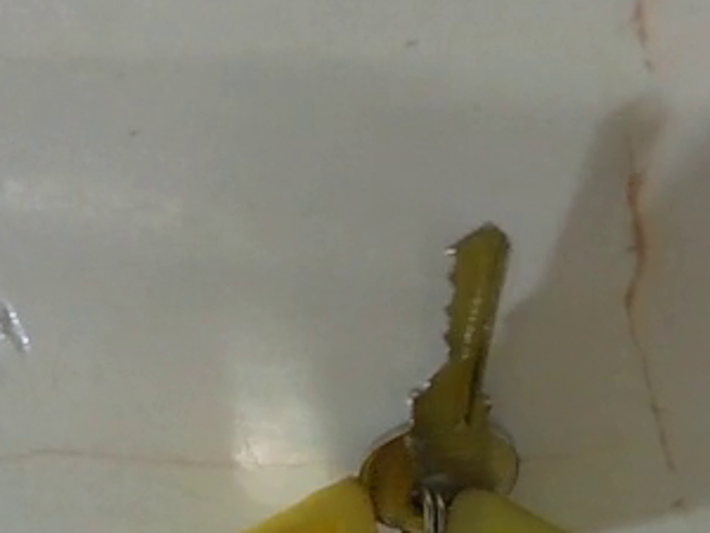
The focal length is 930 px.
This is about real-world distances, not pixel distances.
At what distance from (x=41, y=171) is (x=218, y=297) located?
19mm

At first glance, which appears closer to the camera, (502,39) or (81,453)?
(502,39)

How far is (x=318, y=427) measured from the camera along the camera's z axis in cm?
9.2

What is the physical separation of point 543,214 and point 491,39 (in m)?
0.02

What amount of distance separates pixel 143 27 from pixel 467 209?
0.03m

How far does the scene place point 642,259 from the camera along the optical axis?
0.08 m

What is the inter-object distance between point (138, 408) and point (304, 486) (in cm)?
1.8

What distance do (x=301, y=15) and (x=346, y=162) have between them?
0.01 m

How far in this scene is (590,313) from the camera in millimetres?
84

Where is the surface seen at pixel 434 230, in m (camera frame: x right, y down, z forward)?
(0.007, -0.003, 0.082)

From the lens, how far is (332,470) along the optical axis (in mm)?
95

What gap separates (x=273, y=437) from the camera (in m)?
0.09

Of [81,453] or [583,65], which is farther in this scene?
[81,453]

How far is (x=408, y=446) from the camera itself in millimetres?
91

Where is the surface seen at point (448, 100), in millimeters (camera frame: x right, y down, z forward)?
(8, -14, 77)

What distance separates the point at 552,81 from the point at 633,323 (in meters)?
0.02

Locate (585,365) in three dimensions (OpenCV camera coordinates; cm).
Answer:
(2.2, 0.9, 8.7)

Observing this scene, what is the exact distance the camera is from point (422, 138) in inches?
3.10

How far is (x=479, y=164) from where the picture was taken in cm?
7.9

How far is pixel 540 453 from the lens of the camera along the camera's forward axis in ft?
0.30
